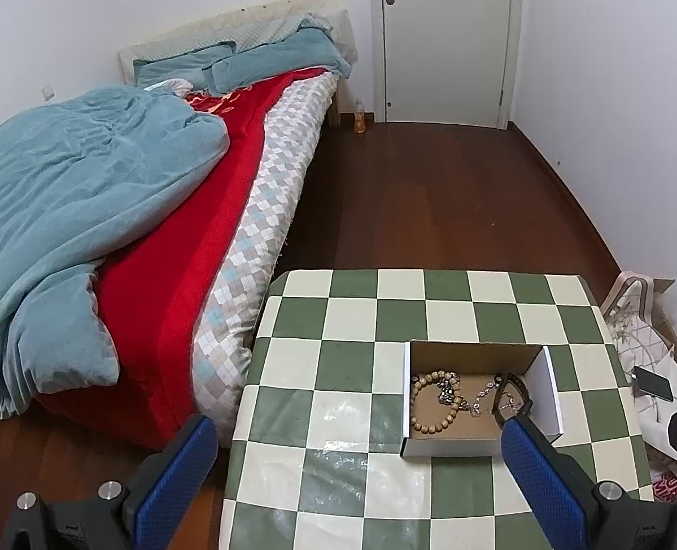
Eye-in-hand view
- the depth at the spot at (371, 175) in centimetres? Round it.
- 170 cm
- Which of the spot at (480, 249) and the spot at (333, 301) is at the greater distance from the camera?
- the spot at (480, 249)
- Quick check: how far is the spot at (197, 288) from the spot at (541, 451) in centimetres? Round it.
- 53 cm
